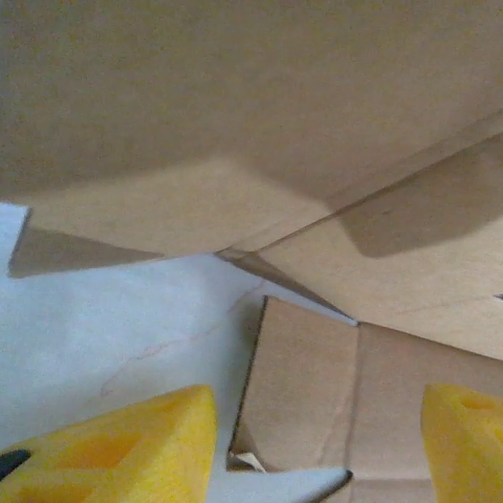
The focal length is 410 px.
The forward distance from the fingertips along the gripper's pointing direction to the cardboard located at 333,395 is three centimetres.
